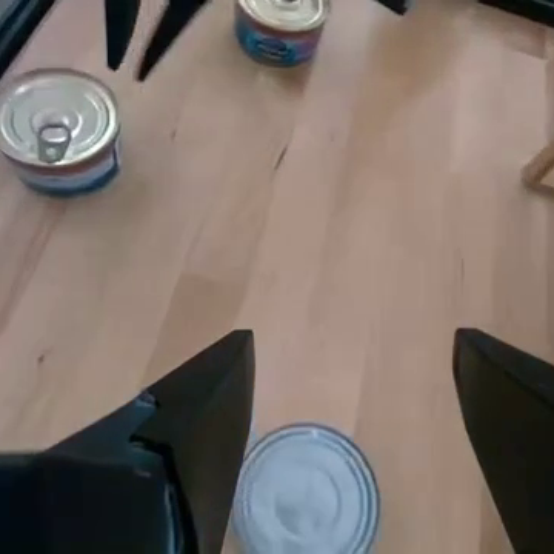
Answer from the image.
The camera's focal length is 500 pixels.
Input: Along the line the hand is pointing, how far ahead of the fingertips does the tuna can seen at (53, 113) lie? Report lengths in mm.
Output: 266 millimeters
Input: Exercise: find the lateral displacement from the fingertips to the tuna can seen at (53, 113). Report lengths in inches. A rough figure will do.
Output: left: 7 inches
